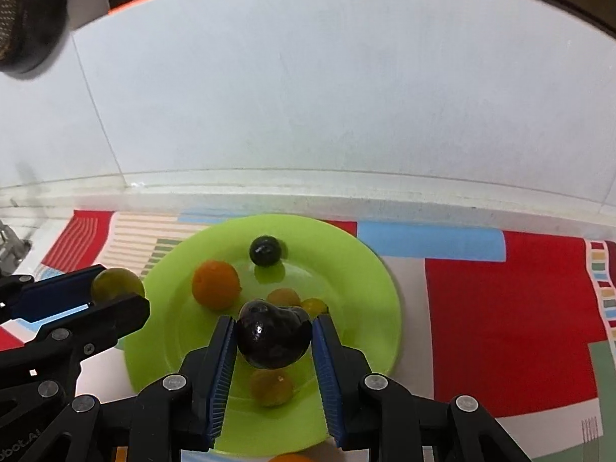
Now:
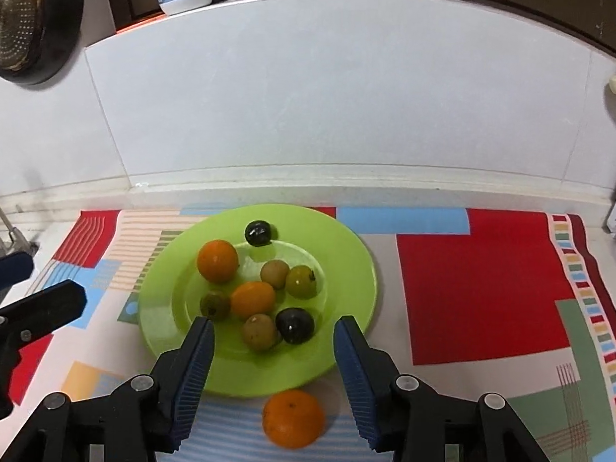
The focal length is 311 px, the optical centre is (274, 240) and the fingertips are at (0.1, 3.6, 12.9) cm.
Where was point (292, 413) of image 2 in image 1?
out of view
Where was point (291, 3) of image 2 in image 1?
out of view
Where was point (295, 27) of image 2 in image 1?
[315, 7]
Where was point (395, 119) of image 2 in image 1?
[431, 123]
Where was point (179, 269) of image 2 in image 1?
[173, 289]
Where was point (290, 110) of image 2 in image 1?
[309, 105]
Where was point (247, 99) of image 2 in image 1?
[257, 90]
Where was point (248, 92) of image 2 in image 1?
[258, 83]
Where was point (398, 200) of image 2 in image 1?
[428, 218]
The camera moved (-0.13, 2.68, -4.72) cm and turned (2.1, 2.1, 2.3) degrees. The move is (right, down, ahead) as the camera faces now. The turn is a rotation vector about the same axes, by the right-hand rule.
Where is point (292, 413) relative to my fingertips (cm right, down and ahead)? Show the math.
In image 1: out of view, so can't triangulate
Depth by eye ≈ 17.1 cm
Right of the camera ≈ 1.1 cm
Down from the camera ≈ 10.8 cm
From the fingertips = (right, down, depth) - fingertips = (1.1, 10.8, 17.1) - (0.1, 3.6, 12.9) = (1.0, 7.2, 4.2) cm
Between the fingers? no
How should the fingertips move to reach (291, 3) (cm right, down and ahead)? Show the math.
In image 1: out of view, so can't triangulate
Depth by eye ≈ 22.0 cm
Right of the camera ≈ 1.6 cm
Down from the camera ≈ -21.3 cm
From the fingertips = (right, down, depth) - fingertips = (1.6, -21.3, 22.0) - (0.1, 3.6, 12.9) = (1.5, -24.9, 9.1) cm
Between the fingers? no
